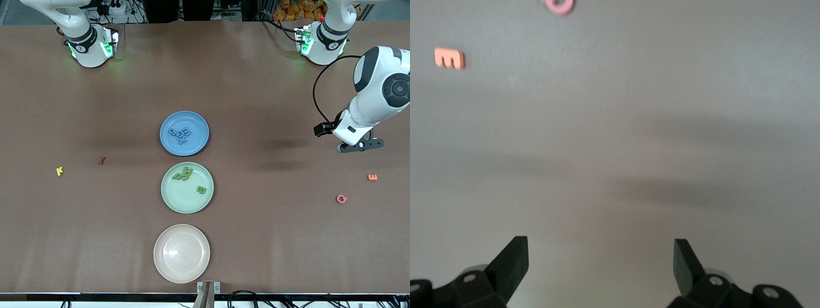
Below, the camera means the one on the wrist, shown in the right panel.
I need the width of the orange letter at (449,58). [inches]
Answer: 0.9 in.
Tell me how long the orange letter at (449,58) is, end to end.
a. 1.4 in
b. 2.7 in
Answer: a
Compute the depth of the orange letter at (449,58) in camera coordinates.
a. 18.9 in
b. 12.1 in
Answer: b
